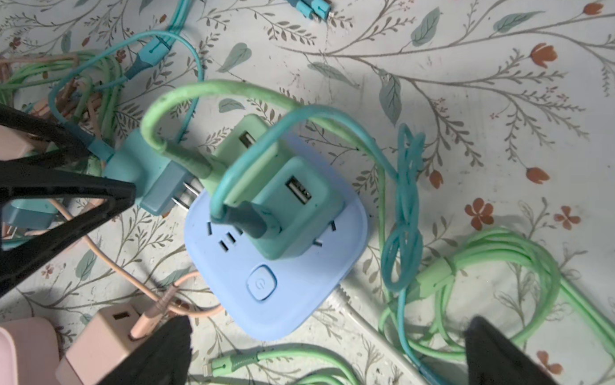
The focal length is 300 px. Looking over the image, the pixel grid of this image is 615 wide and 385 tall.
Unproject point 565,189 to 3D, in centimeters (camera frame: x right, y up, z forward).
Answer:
(15.0, 0.2, 16.4)

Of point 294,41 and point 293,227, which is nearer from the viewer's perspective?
point 293,227

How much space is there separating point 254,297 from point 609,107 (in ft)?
0.763

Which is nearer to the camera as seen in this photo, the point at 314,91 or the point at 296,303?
the point at 296,303

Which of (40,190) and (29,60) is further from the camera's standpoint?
(29,60)

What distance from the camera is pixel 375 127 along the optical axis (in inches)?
7.91

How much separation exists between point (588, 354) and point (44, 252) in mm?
284

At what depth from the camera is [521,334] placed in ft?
0.502

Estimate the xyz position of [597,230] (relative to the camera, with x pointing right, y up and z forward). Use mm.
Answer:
(161, -20, 158)

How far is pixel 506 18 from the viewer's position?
18.4 centimetres

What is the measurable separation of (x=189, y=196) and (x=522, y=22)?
262 mm

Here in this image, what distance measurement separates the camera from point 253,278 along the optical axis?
17.8cm

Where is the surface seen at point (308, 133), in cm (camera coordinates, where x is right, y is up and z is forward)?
(0.1, 4.1, 21.5)

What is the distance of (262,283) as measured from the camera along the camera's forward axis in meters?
0.176

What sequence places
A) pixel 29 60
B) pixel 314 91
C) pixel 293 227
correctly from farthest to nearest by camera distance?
pixel 29 60 > pixel 314 91 > pixel 293 227

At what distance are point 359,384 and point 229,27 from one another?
0.262 meters

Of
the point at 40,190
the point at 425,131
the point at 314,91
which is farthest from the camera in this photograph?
the point at 314,91

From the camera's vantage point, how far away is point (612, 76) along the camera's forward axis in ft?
0.535

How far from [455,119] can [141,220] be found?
24.0 cm

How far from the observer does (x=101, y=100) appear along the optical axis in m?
0.267

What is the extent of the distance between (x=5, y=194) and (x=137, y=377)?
0.117 metres

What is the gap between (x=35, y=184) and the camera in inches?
5.72

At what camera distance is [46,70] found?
0.973 ft
